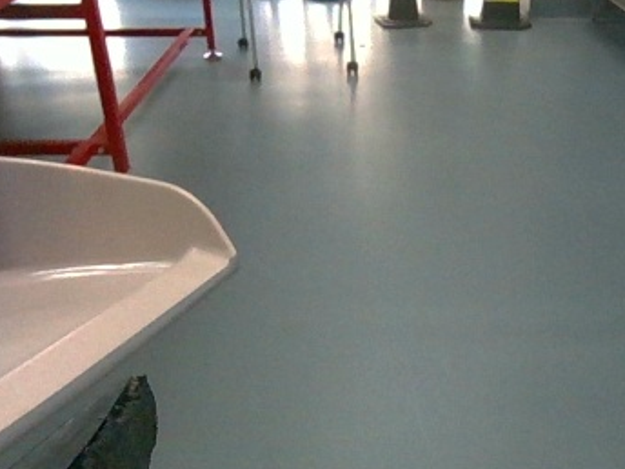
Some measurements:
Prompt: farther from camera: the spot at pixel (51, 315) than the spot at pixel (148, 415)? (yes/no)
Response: Yes

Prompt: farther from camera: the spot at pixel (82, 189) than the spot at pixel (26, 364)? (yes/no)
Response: Yes

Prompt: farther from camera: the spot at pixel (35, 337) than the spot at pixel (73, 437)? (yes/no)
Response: Yes

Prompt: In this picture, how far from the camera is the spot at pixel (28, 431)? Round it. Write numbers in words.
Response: Twenty-two centimetres

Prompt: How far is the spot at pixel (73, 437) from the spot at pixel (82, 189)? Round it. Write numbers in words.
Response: Twenty-four centimetres

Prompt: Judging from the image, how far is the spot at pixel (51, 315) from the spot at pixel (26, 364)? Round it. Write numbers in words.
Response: Five centimetres

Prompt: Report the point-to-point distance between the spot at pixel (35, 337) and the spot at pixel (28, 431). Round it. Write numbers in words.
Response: Six centimetres

